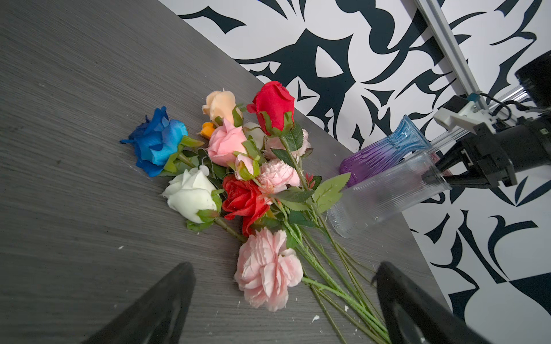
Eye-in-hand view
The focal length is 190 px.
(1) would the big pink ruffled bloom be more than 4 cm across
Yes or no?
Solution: yes
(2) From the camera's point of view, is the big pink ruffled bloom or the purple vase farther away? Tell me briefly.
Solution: I think the purple vase.
